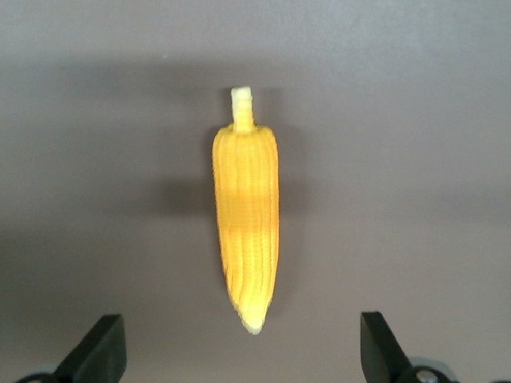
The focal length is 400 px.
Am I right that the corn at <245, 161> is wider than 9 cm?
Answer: no
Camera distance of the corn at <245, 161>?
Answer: 28.6 cm
